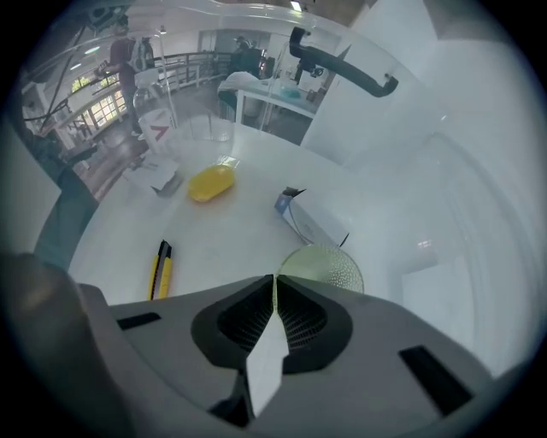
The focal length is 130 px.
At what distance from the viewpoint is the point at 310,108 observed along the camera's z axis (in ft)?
2.278

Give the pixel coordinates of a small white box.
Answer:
[309, 219]

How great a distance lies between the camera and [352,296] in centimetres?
6.9

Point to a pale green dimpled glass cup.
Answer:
(321, 267)

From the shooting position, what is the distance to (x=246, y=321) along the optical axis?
2.68 inches
